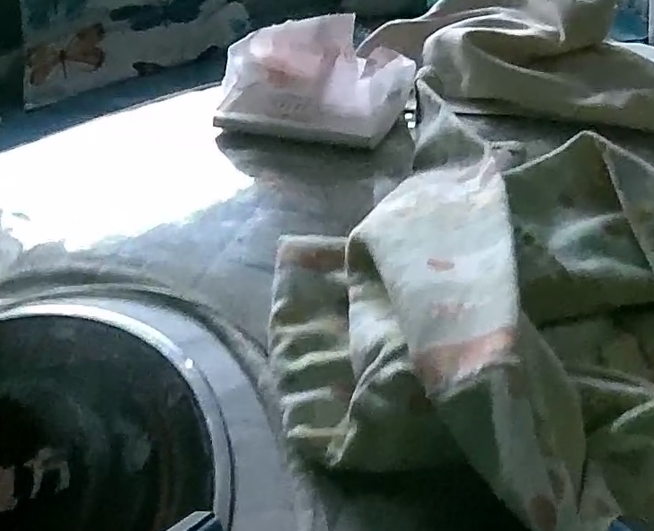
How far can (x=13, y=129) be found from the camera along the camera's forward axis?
4.616 feet

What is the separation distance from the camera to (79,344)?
29.6 centimetres

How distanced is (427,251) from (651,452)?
0.101 meters

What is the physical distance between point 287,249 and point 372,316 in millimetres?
80

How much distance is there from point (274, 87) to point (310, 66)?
2.9 centimetres

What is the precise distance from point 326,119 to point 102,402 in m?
0.226

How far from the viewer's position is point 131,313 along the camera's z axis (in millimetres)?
308

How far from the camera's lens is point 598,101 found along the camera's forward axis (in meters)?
0.430

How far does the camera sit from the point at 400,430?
0.208m

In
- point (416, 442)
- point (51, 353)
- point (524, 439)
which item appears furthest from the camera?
point (51, 353)

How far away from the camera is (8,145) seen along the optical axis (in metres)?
1.340

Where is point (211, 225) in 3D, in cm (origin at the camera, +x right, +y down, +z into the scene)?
(-6.3, -2.2, 36.1)

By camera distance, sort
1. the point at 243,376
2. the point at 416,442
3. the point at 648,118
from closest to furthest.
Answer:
the point at 416,442
the point at 243,376
the point at 648,118

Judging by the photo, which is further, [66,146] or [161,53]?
[161,53]

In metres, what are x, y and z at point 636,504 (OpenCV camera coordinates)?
(0.093, 0.071, 0.178)

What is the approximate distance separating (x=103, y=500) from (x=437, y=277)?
0.145 m

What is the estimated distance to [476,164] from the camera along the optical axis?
0.274 metres

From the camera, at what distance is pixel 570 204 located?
0.949ft

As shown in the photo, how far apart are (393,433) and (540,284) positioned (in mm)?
90

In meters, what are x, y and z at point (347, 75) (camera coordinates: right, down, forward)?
(0.010, -0.116, 0.398)

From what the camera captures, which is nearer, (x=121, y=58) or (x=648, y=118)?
(x=648, y=118)

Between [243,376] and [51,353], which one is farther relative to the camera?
[51,353]

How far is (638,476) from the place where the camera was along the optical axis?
0.181 metres
